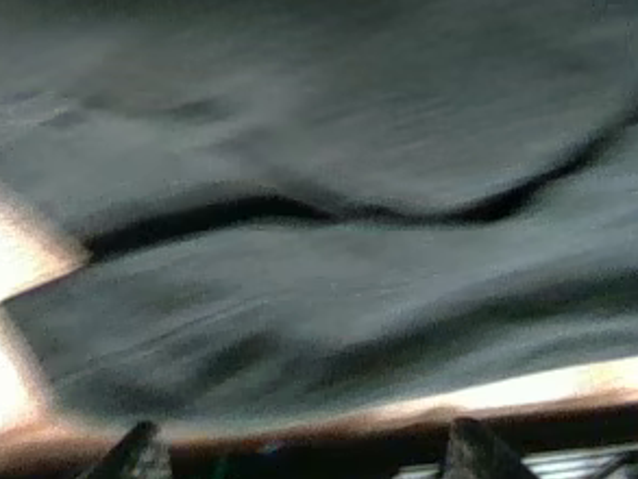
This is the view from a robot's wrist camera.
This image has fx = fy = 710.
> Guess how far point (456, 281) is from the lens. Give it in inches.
9.3
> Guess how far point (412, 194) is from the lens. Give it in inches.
7.6
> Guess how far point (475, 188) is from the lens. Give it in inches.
7.6
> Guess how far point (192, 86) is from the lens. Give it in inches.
5.9
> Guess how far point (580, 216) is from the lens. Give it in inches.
8.4
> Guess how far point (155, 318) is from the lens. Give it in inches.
9.0
